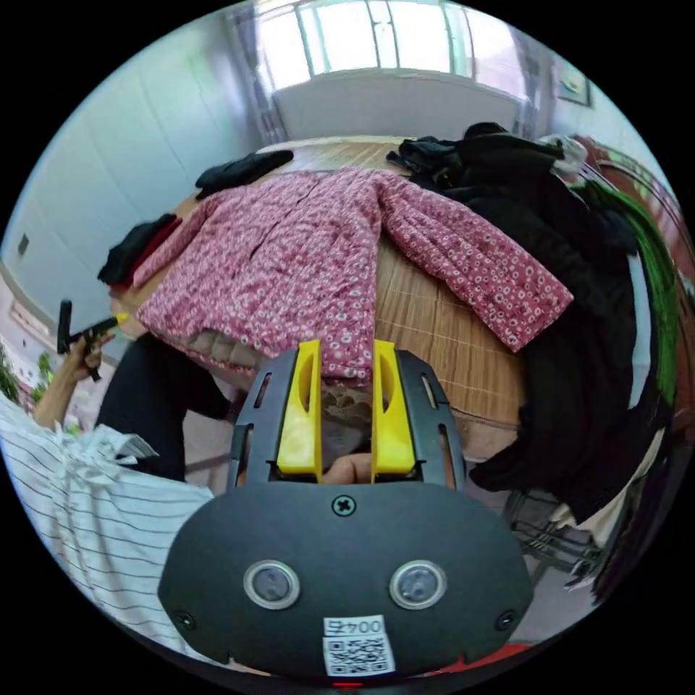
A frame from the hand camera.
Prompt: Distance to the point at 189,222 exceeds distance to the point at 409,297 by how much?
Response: 13 centimeters

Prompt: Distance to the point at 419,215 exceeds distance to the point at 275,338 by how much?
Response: 8 centimeters

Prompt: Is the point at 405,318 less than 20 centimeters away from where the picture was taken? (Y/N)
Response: N

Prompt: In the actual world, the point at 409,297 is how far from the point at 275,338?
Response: 26 centimeters

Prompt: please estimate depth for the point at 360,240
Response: 36 centimeters

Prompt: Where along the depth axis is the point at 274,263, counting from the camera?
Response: 37 centimeters

